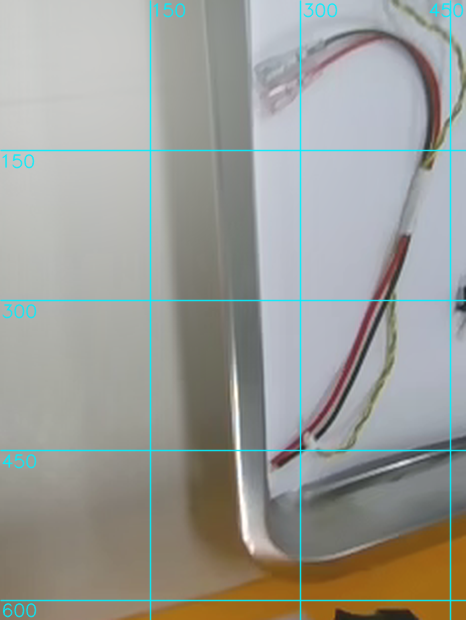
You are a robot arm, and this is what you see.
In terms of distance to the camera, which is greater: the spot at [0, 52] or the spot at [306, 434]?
spot at [306, 434]

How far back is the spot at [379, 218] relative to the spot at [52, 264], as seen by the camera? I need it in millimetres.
42

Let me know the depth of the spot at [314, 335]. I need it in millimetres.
287

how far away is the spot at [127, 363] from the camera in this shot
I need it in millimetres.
264

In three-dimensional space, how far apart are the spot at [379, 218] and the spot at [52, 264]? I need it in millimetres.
116

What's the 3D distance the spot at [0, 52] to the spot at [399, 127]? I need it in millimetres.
136

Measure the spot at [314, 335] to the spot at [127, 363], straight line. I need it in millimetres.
69

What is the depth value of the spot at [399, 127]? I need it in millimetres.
270

